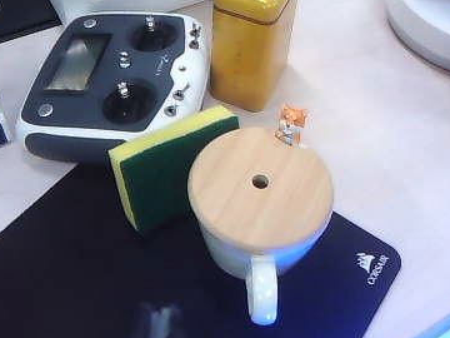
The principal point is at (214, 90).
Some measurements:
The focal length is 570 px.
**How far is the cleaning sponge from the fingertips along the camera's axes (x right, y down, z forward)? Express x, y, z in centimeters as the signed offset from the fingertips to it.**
(-2.3, 2.1, 34.9)

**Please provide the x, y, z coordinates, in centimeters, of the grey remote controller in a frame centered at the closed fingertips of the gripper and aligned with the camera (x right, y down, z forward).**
(-7.7, -4.4, 41.2)

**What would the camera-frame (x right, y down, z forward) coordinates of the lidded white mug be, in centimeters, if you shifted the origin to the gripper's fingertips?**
(4.2, 3.5, 30.3)

